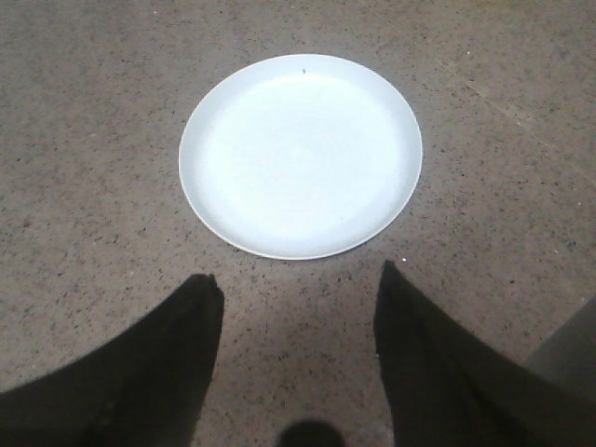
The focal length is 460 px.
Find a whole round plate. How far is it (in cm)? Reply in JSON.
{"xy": [300, 154], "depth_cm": 36.0}
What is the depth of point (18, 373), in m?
0.30
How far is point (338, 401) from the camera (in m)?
0.28
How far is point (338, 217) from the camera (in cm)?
33.3
